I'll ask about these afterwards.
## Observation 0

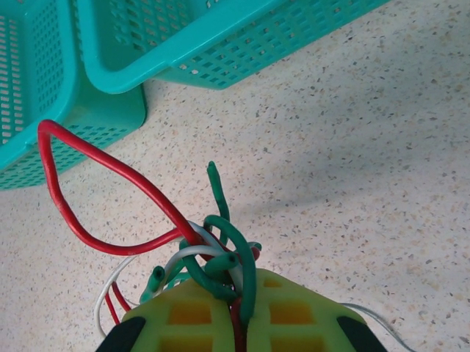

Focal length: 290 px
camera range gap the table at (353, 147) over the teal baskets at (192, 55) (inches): 2.2
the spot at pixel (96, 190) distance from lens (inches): 12.5
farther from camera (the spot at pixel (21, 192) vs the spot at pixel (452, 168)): spot at pixel (21, 192)
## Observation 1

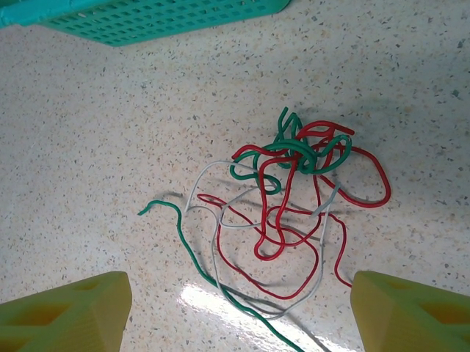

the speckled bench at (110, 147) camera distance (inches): 11.5
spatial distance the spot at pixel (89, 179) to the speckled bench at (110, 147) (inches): 1.7
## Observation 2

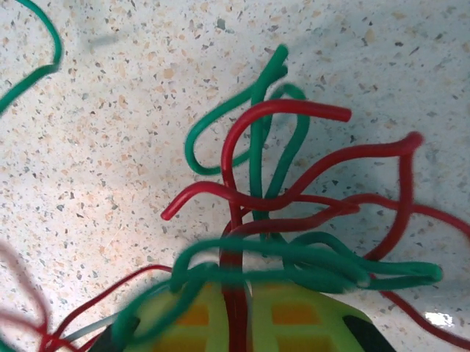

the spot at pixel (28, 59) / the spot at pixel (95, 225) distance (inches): 3.3
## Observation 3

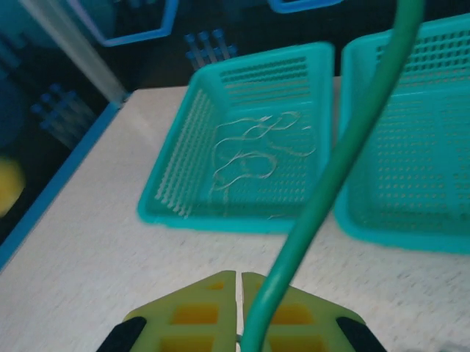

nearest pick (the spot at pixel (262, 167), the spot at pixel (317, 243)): spot at pixel (317, 243)
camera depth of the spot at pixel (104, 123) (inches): 32.2
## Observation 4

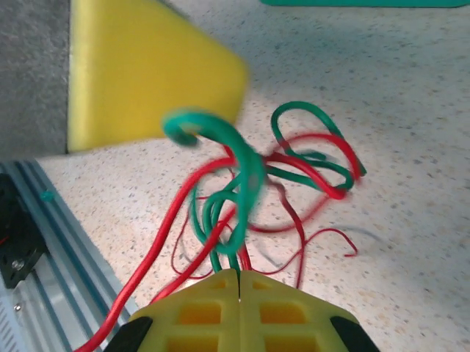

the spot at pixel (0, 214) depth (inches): 15.1
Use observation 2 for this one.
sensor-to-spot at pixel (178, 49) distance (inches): 4.3
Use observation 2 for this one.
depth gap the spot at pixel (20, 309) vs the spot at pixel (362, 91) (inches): 2.4
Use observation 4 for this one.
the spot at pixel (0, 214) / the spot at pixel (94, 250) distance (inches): 7.1
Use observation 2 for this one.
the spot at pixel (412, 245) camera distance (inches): 3.7
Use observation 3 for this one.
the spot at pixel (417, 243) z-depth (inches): 10.2
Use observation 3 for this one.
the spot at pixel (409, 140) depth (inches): 17.0
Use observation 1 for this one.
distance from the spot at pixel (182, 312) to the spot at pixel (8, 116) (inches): 13.7
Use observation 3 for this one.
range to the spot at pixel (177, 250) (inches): 18.6
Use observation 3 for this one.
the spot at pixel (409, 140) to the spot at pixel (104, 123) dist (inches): 29.7
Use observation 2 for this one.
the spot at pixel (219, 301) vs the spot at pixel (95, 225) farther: spot at pixel (95, 225)
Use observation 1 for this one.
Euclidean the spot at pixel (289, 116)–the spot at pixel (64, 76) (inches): 11.0
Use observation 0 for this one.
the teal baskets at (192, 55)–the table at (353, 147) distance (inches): 4.9
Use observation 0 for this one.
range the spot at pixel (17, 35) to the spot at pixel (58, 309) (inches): 15.3
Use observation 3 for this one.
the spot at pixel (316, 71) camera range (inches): 19.9
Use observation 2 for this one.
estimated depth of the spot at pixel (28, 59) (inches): 5.2
